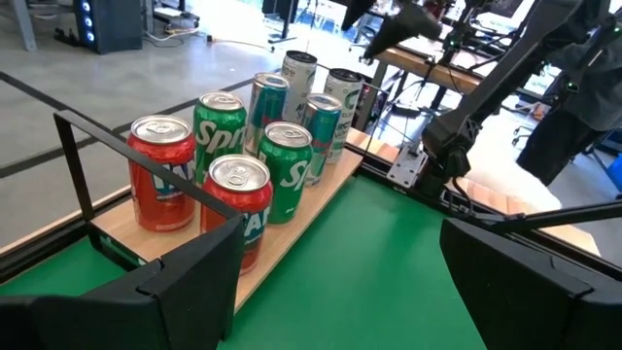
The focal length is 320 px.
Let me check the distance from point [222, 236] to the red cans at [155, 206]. 28.9 cm or so.
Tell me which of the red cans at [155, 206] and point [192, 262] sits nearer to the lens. That would be point [192, 262].
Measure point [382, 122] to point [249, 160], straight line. Best guess: 291.1 cm.
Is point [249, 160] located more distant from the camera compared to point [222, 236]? yes
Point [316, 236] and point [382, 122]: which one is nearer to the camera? Point [316, 236], I think.
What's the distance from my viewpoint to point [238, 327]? It's about 35.3 cm away.
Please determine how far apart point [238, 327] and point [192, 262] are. I'd say 32.3 cm.
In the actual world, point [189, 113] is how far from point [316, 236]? Best guess: 238.0 cm.
